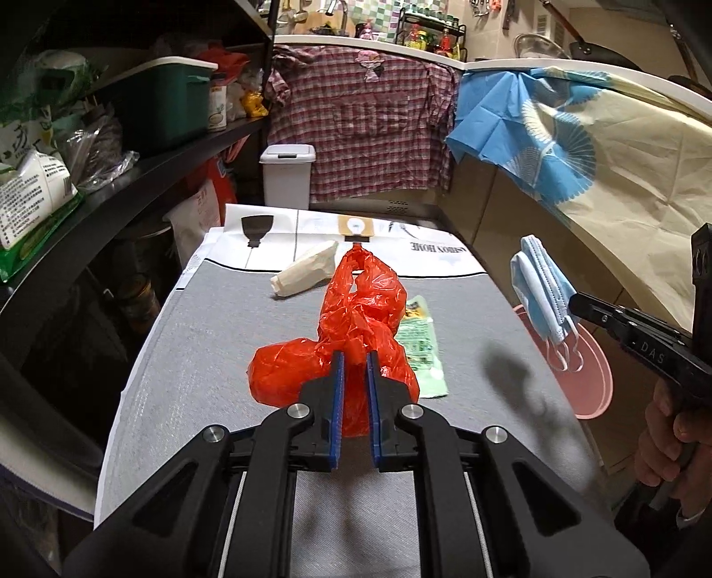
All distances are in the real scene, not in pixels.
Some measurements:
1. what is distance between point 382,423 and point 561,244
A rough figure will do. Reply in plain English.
They're about 28 inches apart.
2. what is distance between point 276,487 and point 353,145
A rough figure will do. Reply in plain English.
They're about 46 inches apart.
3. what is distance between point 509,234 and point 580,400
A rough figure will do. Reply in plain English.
They're about 22 inches apart.
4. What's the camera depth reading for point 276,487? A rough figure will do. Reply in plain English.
Roughly 2 inches.
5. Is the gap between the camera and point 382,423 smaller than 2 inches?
No
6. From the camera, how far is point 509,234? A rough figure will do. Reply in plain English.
Close to 30 inches.
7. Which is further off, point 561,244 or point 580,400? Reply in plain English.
Point 561,244 lies farther out.
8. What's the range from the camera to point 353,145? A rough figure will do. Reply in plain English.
About 41 inches from the camera.
